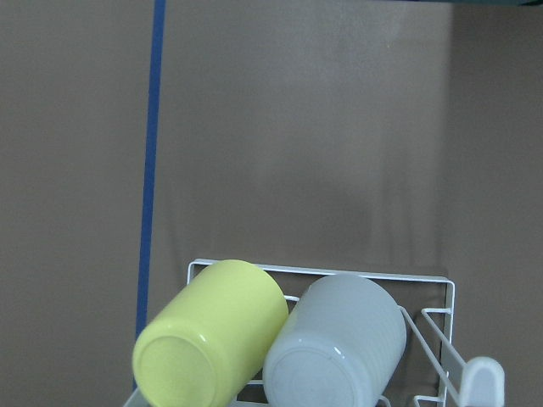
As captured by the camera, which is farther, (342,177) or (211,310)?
(342,177)

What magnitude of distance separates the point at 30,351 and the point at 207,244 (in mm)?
203

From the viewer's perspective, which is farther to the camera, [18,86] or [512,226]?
[18,86]

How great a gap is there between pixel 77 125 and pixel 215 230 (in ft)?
0.525

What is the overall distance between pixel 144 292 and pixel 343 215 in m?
0.195

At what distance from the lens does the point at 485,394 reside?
0.188 m

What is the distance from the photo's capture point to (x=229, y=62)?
34.7 cm

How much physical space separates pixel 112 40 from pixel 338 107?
212 millimetres

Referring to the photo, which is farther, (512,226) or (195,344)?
(512,226)

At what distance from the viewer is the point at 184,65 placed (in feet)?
1.148

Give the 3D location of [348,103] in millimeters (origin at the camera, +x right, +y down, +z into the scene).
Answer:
(66, -86, 341)

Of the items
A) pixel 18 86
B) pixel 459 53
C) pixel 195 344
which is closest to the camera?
pixel 195 344

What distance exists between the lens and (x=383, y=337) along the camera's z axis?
0.214 m

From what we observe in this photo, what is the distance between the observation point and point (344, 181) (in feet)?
1.131

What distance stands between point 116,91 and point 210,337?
0.258 meters

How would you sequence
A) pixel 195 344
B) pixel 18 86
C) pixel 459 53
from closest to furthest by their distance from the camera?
pixel 195 344, pixel 459 53, pixel 18 86

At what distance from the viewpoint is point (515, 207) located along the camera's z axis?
1.100 feet

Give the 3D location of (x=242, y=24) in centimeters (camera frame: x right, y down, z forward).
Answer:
(-2.7, -15.7, 34.4)

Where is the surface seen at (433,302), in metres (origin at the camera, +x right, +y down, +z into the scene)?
(0.141, 0.088, 0.343)

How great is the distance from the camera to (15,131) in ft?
1.196

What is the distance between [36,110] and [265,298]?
28.7cm

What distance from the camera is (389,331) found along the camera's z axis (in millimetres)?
222

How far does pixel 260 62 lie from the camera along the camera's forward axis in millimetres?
345
